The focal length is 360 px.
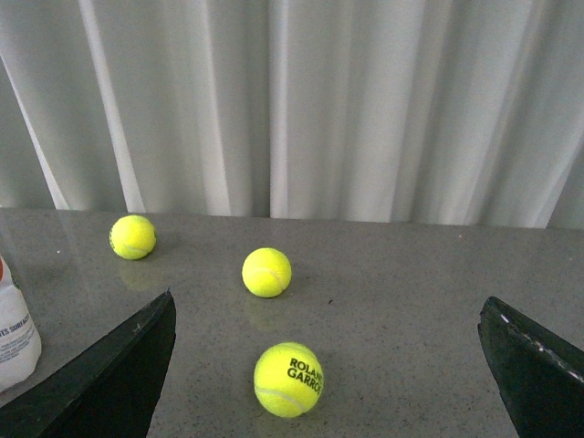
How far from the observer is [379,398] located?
37.6 centimetres

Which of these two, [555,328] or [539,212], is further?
[539,212]

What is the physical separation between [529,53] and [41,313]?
80.0 cm

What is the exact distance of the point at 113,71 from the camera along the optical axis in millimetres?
555

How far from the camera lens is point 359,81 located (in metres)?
0.599

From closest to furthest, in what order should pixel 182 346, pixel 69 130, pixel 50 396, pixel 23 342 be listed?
pixel 50 396 < pixel 23 342 < pixel 182 346 < pixel 69 130

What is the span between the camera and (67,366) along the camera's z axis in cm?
7.0

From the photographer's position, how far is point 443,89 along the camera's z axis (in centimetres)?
61.2

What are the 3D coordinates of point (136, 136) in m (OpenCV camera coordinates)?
(-0.270, -0.151, 0.626)

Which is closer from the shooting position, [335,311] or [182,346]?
[182,346]

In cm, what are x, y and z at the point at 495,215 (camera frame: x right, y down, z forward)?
(41.5, -1.6, 74.0)

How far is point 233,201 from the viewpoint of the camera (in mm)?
694

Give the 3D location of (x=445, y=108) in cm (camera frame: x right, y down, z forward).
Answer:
(26.6, -20.0, 62.6)

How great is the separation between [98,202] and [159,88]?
0.283 metres

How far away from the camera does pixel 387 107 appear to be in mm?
590

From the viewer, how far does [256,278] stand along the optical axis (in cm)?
47.7

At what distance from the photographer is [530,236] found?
26.39 inches

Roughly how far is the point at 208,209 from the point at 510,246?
0.565 meters

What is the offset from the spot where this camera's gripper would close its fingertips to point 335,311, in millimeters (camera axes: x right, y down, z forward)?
(50, 96, 388)

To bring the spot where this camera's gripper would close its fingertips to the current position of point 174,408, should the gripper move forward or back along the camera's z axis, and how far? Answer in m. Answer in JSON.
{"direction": "forward", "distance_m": 0.262}

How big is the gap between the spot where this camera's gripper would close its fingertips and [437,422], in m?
0.337

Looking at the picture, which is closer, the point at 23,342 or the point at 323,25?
the point at 23,342

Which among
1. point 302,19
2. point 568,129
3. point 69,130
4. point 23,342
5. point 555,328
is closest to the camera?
point 23,342

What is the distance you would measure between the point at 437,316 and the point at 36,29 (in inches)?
28.90

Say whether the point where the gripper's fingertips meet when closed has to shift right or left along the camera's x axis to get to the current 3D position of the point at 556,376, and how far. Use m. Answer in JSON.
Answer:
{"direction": "right", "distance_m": 0.046}

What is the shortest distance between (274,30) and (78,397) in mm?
572

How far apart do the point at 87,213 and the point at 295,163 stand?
1.382ft
